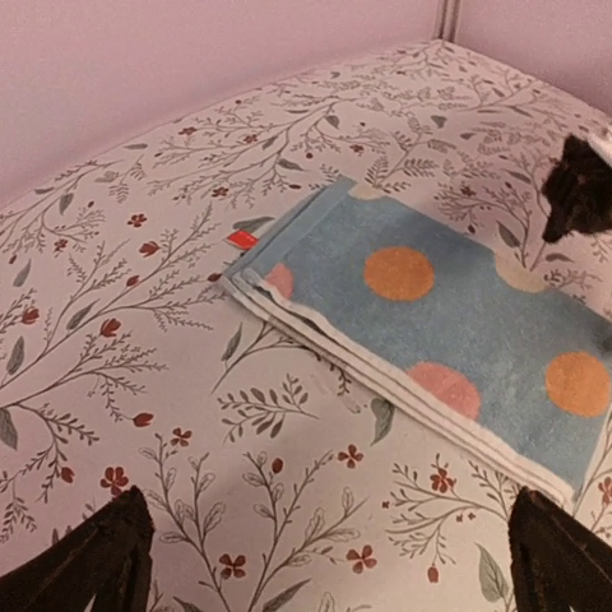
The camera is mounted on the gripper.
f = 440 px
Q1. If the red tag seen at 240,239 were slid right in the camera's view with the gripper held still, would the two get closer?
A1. Yes.

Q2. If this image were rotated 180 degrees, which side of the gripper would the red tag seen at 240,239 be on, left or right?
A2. Right.

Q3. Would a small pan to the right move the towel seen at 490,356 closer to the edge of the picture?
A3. No.

